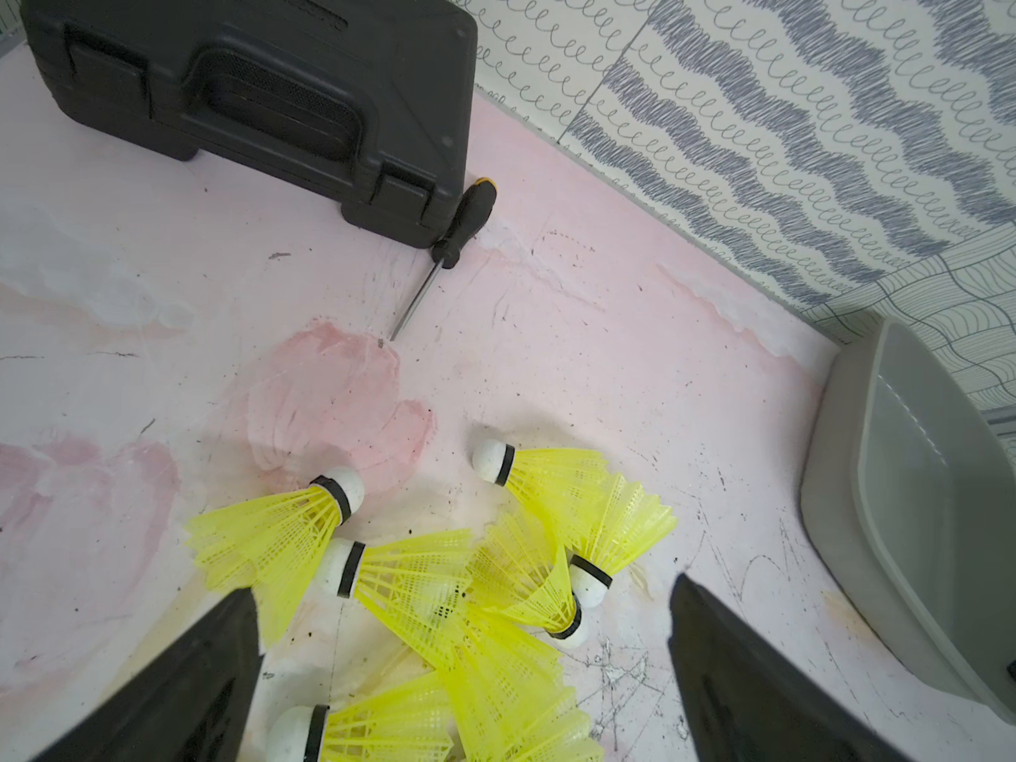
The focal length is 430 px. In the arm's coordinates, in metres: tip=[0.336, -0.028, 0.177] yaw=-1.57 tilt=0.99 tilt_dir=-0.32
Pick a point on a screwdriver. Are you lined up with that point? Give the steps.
Screwdriver: pixel (477, 202)
Where the gripper would land if lowered vertically: (344, 599)
Error right in the image: about 0.069 m
Error up in the image: about 0.261 m
Image right, in the arm's axes = (cos(yaw), sin(yaw)) = (cos(-1.57), sin(-1.57)) = (0.001, -1.000)
Image up, in the arm's axes = (-sin(yaw), cos(yaw)) = (1.000, 0.001)
Move = error right * image right + error up * image up = 0.069 * (0.001, -1.000) + 0.261 * (1.000, 0.001) = (0.261, -0.069) m
New position = tip + move = (0.336, -0.028) + (0.261, -0.069) = (0.597, -0.097) m
Length of the move = sqrt(0.261^2 + (-0.069)^2) = 0.270 m
Lined up (within 0.02 m)? 0.270 >= 0.02, so no
